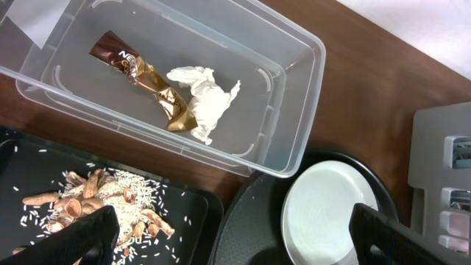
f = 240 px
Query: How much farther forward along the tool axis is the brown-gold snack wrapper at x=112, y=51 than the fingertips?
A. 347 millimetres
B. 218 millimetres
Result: B
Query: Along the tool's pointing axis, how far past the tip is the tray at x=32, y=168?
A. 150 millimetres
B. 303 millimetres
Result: A
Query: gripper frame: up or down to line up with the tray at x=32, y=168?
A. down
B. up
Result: A
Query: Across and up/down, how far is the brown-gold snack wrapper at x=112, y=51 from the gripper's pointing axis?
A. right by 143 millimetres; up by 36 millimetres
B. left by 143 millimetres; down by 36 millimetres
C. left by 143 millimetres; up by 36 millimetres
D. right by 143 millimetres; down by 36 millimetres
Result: C
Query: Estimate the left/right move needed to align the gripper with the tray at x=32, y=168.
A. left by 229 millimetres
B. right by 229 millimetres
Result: A
